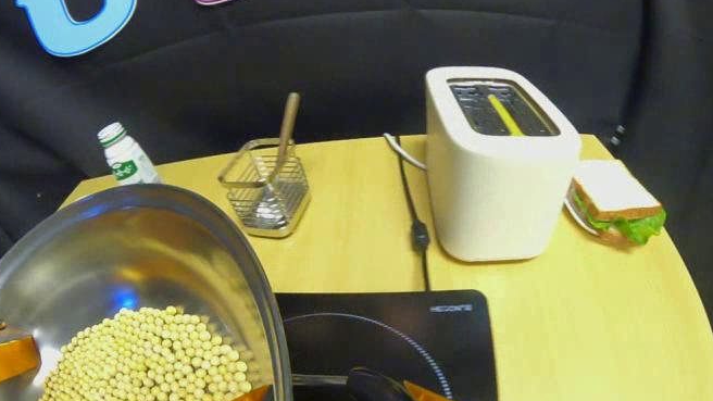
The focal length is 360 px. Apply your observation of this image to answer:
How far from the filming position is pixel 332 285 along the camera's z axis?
0.37 metres

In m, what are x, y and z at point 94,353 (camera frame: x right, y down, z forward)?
(-0.182, 0.115, 0.167)

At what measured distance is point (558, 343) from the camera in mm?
258

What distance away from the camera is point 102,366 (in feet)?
0.52

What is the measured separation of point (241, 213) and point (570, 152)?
37.9 cm

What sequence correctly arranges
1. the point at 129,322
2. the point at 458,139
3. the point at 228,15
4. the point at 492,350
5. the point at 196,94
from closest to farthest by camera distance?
the point at 129,322 < the point at 492,350 < the point at 458,139 < the point at 228,15 < the point at 196,94

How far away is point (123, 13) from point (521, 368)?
0.91 m

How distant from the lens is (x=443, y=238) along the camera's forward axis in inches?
14.26

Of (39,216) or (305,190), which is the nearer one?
(305,190)

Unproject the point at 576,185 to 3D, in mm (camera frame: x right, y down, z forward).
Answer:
(275, -29, 374)

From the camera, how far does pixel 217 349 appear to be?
0.17 metres

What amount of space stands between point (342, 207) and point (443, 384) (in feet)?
0.99

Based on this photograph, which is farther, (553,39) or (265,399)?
(553,39)

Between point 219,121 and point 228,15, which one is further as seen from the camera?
point 219,121

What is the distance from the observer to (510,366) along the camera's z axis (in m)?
0.25

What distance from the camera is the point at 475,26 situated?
1.889 feet

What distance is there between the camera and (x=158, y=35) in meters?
0.56

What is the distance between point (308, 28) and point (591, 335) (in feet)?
2.25

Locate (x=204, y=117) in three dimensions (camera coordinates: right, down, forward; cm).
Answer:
(-33.1, -21.7, 70.6)

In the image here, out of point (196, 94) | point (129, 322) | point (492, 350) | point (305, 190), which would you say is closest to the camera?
point (129, 322)

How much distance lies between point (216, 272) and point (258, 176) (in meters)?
0.31

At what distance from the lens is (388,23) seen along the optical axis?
581mm

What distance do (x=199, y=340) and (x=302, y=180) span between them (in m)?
0.32
